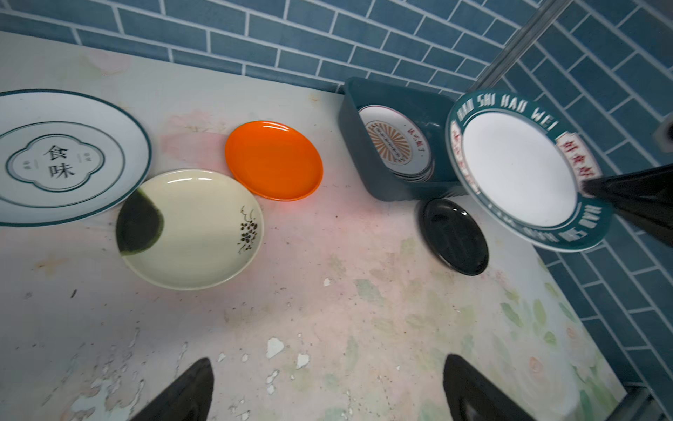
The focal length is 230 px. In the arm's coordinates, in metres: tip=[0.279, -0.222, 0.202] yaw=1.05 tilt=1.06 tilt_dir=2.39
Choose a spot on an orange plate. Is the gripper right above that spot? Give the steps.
Orange plate: pixel (274, 162)
Spot straight below the gripper: (256, 379)
Offset right in the image ≈ -0.013 m (measured in the arm's xy plane; from this camera angle, the point appears right of the landing spot)
Offset up in the image ≈ 0.281 m
Image right, in the arm's axes = (cos(yaw), sin(yaw)) = (cos(1.05), sin(1.05)) = (0.498, 0.867)
Image up, in the arm's axes = (-sin(yaw), cos(yaw)) = (-0.867, 0.498)
Move = offset right · image right + offset up · image up = -0.013 · (0.498, 0.867) + 0.281 · (-0.867, 0.498) = (-0.250, 0.129) m
Target = tip + move = (0.279, -0.222) + (-0.250, 0.129) = (0.029, -0.093) m
Length of the move = √((-0.250)² + 0.129²) = 0.281 m
Lined up (within 0.02 m)? 0.281 ≥ 0.02, so no
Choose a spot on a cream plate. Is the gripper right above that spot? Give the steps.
Cream plate: pixel (190, 222)
Spot straight below the gripper: (256, 379)
Offset right in the image ≈ -0.103 m
Offset up in the image ≈ 0.158 m
Image right, in the arm's axes = (cos(yaw), sin(yaw)) = (cos(1.05), sin(1.05)) = (0.498, 0.867)
Image up, in the arm's axes = (-sin(yaw), cos(yaw)) = (-0.867, 0.498)
Move = offset right · image right + offset up · image up = -0.103 · (0.498, 0.867) + 0.158 · (-0.867, 0.498) = (-0.188, -0.011) m
Target = tip + move = (0.279, -0.222) + (-0.188, -0.011) = (0.091, -0.233) m
Length of the move = √((-0.188)² + (-0.011)²) = 0.188 m
Lined up (within 0.02 m)? 0.188 ≥ 0.02, so no
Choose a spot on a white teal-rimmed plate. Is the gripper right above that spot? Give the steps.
White teal-rimmed plate: pixel (522, 162)
Spot straight below the gripper: (256, 379)
Offset right in the image ≈ 0.222 m
Offset up in the image ≈ 0.179 m
Image right, in the arm's axes = (cos(yaw), sin(yaw)) = (cos(1.05), sin(1.05)) = (0.498, 0.867)
Image up, in the arm's axes = (-sin(yaw), cos(yaw)) = (-0.867, 0.498)
Move = offset right · image right + offset up · image up = 0.222 · (0.498, 0.867) + 0.179 · (-0.867, 0.498) = (-0.045, 0.282) m
Target = tip + move = (0.279, -0.222) + (-0.045, 0.282) = (0.234, 0.060) m
Length of the move = √((-0.045)² + 0.282²) = 0.286 m
Lined up (within 0.02 m)? 0.286 ≥ 0.02, so no
